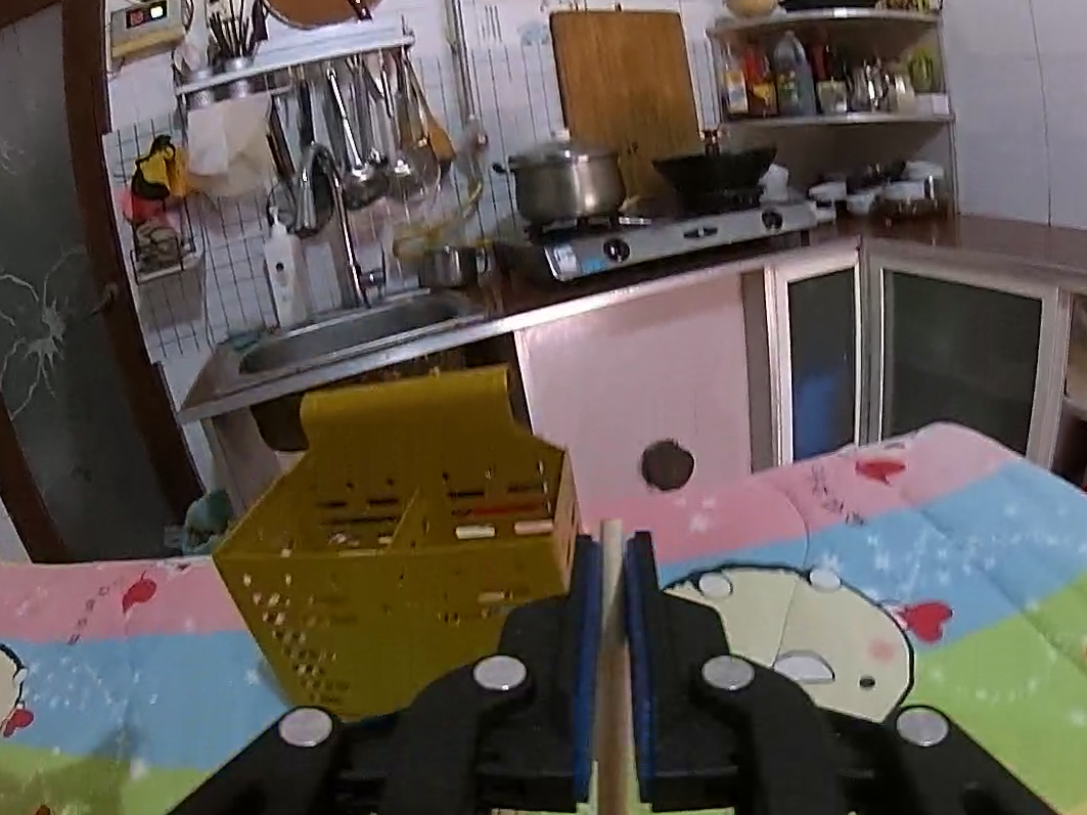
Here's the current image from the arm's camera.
The basket at <376, 571> appears at a camera distance of 0.219 metres.
In reality, the pot at <563, 178> is 0.231 metres wide.
